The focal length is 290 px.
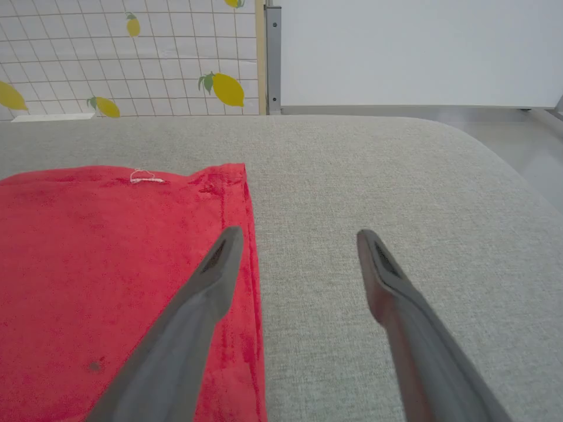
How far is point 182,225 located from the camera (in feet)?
0.672

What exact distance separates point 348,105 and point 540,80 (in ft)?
2.395

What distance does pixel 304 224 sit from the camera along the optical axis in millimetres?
215

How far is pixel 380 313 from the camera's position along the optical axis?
7.9cm

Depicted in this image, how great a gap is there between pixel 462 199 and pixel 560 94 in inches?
51.60

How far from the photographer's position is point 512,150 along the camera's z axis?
0.977m

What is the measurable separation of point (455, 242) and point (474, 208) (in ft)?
0.168

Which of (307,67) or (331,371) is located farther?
(307,67)

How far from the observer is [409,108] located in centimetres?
106.8

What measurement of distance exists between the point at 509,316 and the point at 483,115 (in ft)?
4.078

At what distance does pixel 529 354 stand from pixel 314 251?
0.448ft

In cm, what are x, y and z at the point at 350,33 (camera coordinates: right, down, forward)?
(21.7, -55.0, 88.2)

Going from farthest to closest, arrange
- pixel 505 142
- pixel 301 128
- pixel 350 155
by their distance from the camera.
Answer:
pixel 505 142
pixel 301 128
pixel 350 155

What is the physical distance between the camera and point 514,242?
0.216 metres

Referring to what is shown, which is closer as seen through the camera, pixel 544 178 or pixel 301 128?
pixel 301 128

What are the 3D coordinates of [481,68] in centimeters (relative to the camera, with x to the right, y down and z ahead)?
(70.8, -50.4, 98.5)

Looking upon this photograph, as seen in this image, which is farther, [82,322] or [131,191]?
[131,191]

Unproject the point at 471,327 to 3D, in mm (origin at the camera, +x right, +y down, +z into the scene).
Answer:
(113, 69, 166)

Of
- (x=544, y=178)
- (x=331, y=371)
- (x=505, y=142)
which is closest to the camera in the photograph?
(x=331, y=371)

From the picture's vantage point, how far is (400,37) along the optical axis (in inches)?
35.31

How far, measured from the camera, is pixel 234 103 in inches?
32.71

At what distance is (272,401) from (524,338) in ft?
0.494

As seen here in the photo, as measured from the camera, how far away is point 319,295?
174 millimetres
